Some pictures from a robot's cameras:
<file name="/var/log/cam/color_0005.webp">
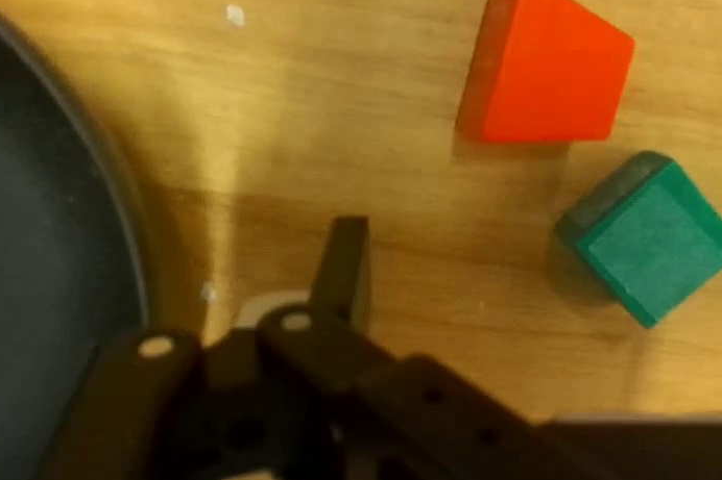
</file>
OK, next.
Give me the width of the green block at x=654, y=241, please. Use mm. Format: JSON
{"value_mm": 35}

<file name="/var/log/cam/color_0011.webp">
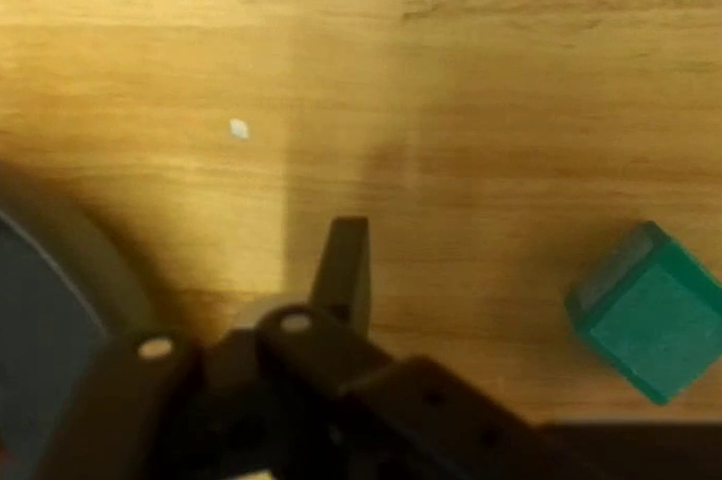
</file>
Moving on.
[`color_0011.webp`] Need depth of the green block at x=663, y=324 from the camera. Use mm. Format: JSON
{"value_mm": 195}

